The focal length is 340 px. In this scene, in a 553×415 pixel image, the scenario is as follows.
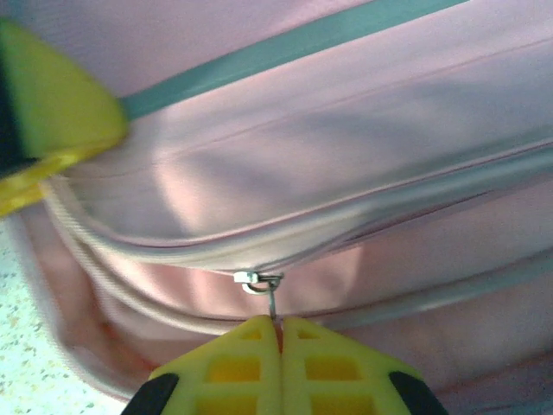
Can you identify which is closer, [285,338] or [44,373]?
[285,338]

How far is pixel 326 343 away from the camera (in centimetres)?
7.5

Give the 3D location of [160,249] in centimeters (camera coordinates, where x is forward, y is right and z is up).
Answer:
(9.3, -3.2, -1.1)

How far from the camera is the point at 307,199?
0.09 meters

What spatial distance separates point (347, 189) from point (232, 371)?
0.05 m

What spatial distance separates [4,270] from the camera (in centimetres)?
19.5

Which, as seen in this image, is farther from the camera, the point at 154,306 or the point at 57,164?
the point at 154,306

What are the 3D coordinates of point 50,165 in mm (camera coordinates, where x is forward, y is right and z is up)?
(85, -57, 11)

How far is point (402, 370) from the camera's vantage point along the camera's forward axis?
6.4 cm

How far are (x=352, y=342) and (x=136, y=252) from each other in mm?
62

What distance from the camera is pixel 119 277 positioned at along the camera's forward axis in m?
0.11

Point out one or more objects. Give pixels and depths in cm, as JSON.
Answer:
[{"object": "slider", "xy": [251, 278], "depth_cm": 9.5}]

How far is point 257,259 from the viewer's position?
0.09 meters

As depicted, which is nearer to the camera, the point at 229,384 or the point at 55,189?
the point at 229,384

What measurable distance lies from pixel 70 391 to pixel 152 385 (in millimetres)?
162

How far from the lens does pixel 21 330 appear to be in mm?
188

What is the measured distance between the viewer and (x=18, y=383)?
183 mm

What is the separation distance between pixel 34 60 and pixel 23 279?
0.513 feet
